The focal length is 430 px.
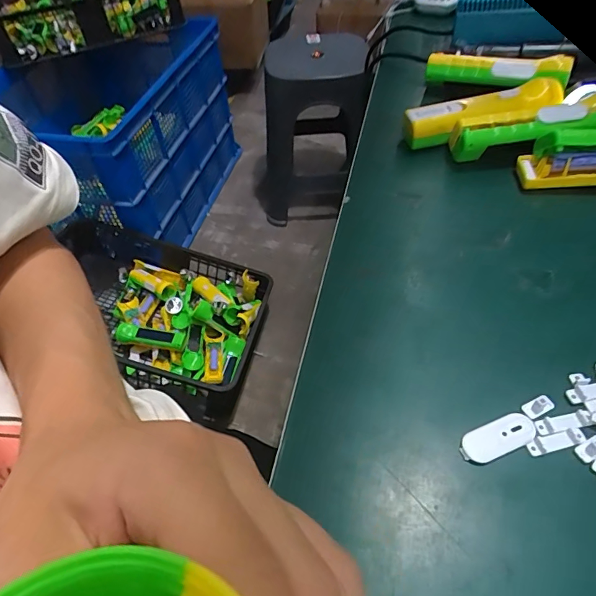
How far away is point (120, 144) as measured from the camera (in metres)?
1.085

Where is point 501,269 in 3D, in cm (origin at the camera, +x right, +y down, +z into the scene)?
(17.2, -2.4, 36.7)

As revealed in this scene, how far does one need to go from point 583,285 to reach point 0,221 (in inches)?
16.51

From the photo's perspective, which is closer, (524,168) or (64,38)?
(524,168)

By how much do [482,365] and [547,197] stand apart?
0.233 meters

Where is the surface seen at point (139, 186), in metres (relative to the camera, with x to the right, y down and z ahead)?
(-0.422, -0.297, 1.146)

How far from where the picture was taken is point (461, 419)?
0.922 ft

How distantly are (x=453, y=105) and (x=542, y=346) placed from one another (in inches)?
12.17

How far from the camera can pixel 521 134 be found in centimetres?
44.8

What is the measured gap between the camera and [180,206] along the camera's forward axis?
4.738ft

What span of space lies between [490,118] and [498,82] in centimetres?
13.6

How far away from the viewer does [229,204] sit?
5.335 feet

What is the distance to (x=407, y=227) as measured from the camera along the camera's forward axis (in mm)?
413

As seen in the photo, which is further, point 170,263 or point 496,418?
point 170,263

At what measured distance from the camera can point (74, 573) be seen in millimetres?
63

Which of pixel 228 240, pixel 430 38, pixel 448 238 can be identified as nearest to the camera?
pixel 448 238

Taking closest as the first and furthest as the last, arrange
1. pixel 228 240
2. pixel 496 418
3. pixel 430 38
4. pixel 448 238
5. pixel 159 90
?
pixel 496 418, pixel 448 238, pixel 430 38, pixel 159 90, pixel 228 240

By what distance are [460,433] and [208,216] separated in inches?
56.42

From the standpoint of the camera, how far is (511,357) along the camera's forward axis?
0.310m

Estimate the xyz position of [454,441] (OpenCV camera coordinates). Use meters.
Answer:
(0.099, 0.091, 0.275)

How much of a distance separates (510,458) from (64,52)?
5.220 ft

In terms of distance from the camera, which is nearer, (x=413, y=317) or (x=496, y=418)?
(x=496, y=418)

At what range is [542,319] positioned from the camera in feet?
1.094
